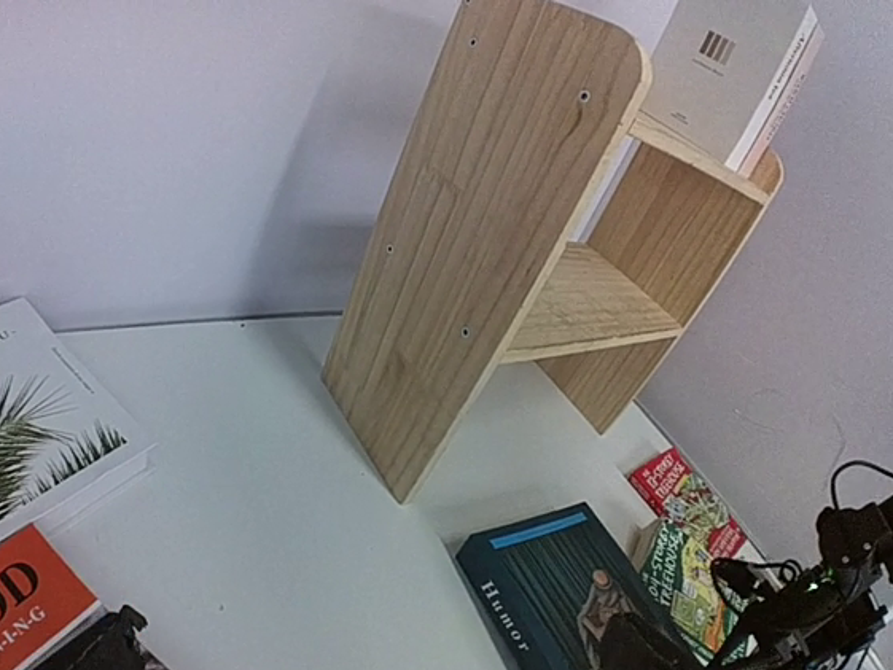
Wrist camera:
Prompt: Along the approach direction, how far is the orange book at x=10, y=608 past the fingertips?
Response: About 14.0 cm

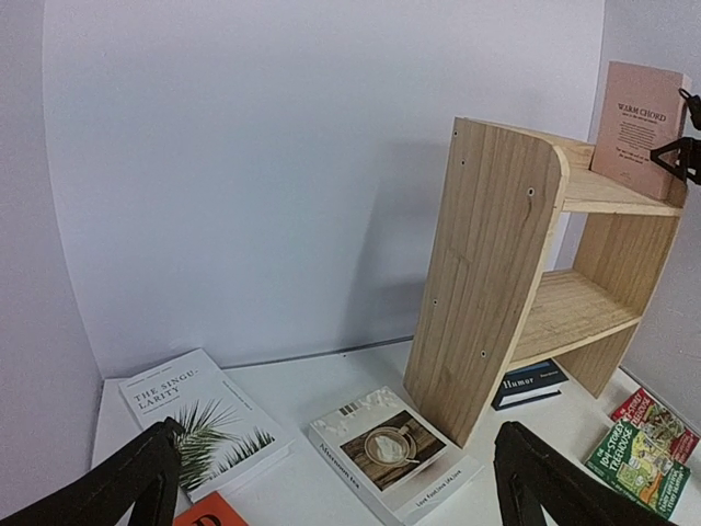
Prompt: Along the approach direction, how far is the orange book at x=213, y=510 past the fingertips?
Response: About 14.0 cm

